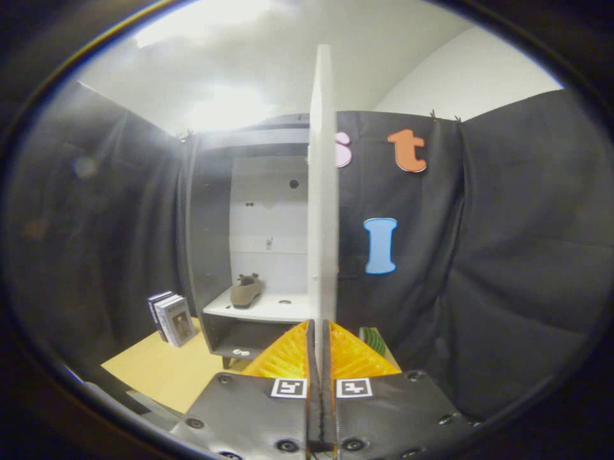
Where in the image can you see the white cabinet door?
(323, 191)

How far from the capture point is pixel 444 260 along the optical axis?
765mm

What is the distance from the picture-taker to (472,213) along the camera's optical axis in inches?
26.44

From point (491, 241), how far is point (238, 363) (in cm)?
111.1

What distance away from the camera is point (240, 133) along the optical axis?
1.483 ft

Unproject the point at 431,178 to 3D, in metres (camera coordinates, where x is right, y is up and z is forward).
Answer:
(0.521, 0.258, 0.753)

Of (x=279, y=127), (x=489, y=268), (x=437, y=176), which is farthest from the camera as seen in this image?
(x=437, y=176)

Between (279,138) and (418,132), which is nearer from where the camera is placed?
(279,138)

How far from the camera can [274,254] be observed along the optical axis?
79.5 cm

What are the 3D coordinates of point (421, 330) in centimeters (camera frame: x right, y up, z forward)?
(57.0, -58.0, 82.3)

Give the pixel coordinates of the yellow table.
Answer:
(163, 374)

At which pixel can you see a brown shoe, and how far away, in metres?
(245, 290), 0.583 metres

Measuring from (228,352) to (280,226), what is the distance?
56.6cm

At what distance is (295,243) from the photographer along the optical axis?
0.793 metres

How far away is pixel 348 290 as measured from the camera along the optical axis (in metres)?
0.884

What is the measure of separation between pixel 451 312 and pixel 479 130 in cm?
95.6

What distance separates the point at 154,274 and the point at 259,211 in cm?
73.3

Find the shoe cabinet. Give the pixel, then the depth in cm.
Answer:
(252, 255), 79.8 cm

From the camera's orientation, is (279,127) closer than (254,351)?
Yes

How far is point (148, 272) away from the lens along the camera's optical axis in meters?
0.851

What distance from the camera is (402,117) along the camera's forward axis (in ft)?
2.508
